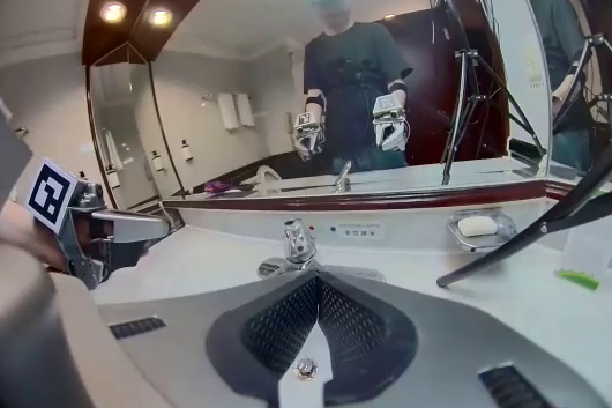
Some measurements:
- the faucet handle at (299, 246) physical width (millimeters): 49
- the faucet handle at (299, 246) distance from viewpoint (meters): 0.267
